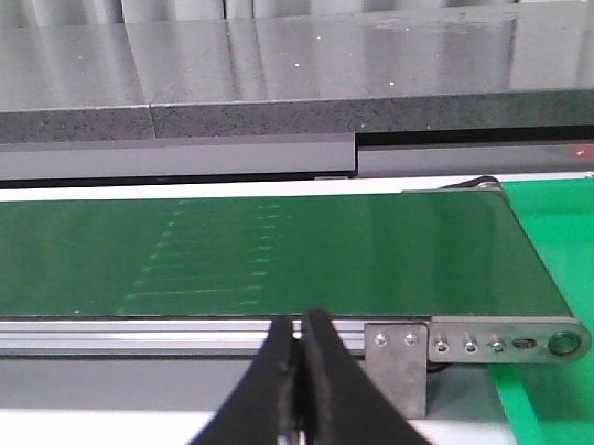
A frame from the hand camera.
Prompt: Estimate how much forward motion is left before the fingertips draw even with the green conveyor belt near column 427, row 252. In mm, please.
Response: Only counting the approach direction, the green conveyor belt near column 427, row 252 is forward of the fingertip plane by 215 mm.

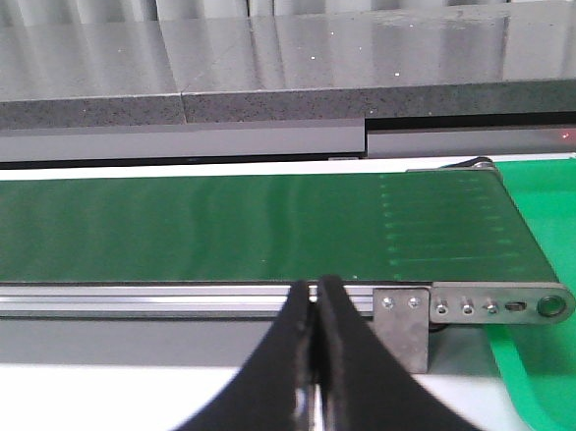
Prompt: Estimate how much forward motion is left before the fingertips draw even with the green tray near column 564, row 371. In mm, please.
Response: Only counting the approach direction, the green tray near column 564, row 371 is forward of the fingertip plane by 149 mm.

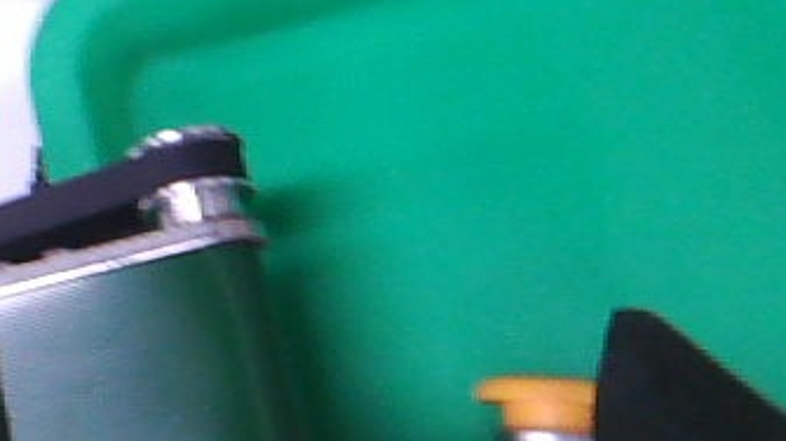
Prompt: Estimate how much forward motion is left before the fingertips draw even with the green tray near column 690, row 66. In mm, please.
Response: Only counting the approach direction, the green tray near column 690, row 66 is forward of the fingertip plane by 224 mm.

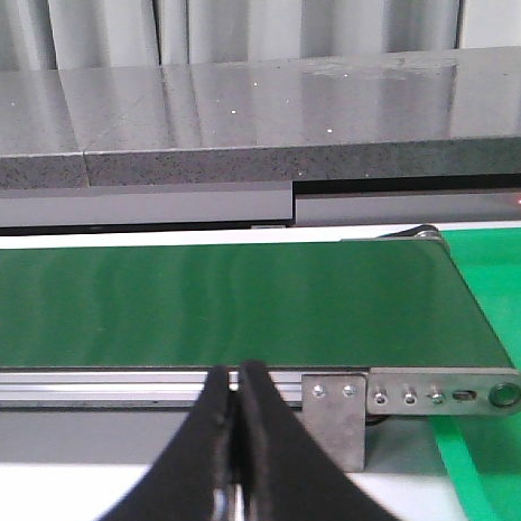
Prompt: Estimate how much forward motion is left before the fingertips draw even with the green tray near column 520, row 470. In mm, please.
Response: Only counting the approach direction, the green tray near column 520, row 470 is forward of the fingertip plane by 149 mm.

